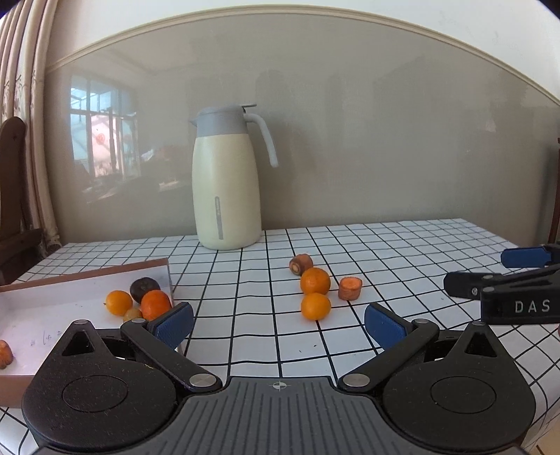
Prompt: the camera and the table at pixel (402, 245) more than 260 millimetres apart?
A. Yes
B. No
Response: A

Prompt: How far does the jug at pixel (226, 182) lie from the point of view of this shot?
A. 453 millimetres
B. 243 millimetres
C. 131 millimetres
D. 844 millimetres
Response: A

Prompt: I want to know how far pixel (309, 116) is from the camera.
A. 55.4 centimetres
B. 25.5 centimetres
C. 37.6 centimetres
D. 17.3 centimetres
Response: A

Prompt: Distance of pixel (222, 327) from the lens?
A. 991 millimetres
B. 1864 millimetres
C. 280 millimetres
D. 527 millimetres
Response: C

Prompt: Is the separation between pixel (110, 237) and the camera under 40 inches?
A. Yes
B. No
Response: A

